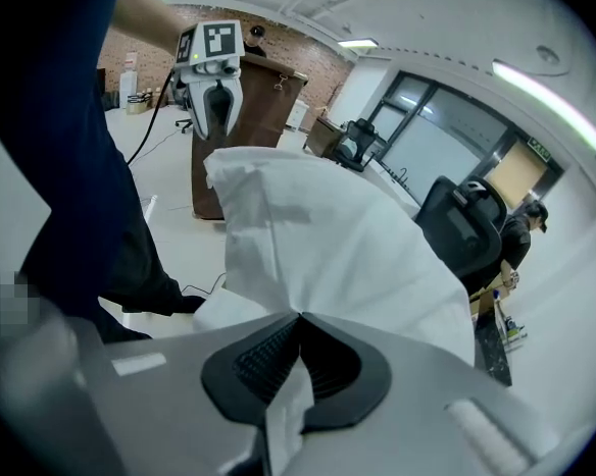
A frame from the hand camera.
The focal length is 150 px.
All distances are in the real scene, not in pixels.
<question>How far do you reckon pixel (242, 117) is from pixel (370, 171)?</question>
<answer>Roughly 2.244 metres.</answer>
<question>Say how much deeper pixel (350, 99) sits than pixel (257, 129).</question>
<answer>Roughly 2.293 metres.</answer>
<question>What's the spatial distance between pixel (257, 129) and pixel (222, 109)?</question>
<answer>Roughly 0.455 metres.</answer>
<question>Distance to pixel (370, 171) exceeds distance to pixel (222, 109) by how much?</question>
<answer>Roughly 1.979 metres.</answer>
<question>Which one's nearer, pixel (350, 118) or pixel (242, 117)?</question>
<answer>Pixel (242, 117).</answer>
